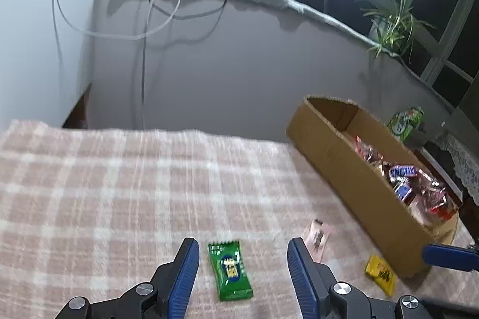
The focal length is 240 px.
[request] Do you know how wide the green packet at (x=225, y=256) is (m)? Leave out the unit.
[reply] 0.02
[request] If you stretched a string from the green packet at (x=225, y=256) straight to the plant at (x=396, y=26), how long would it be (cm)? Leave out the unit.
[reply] 80
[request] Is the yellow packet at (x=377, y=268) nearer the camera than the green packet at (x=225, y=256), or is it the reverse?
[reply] green packet
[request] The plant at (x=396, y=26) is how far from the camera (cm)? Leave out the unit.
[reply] 50
